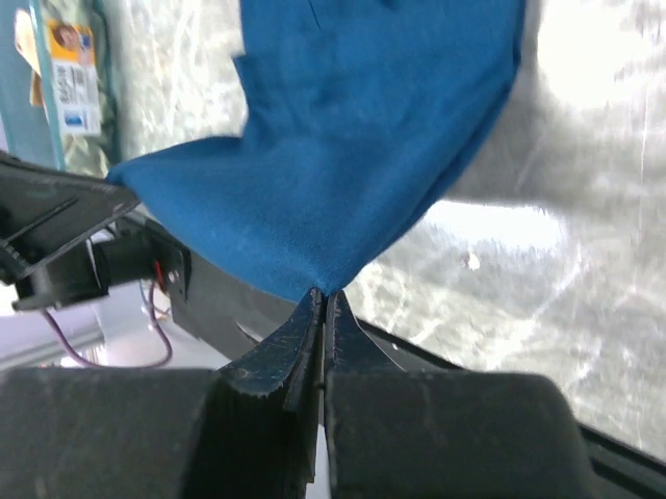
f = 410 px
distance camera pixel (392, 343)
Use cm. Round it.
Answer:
30
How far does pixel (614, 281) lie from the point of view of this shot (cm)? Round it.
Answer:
20
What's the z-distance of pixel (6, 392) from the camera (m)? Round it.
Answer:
0.03
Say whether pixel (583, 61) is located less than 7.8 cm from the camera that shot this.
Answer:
No
